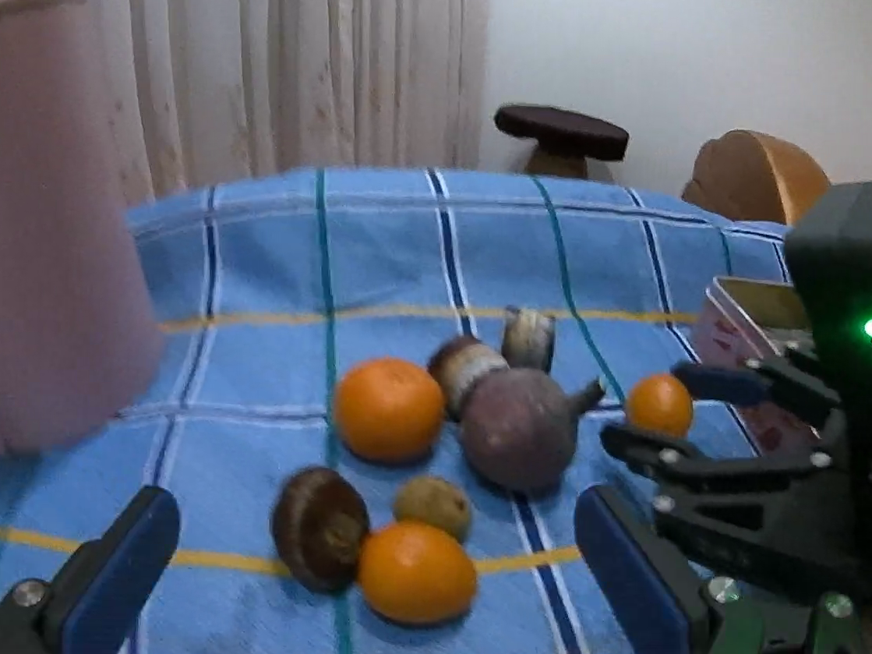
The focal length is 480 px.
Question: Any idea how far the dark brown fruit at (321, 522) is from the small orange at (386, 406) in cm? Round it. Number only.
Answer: 6

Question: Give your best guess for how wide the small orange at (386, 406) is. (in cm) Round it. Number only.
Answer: 5

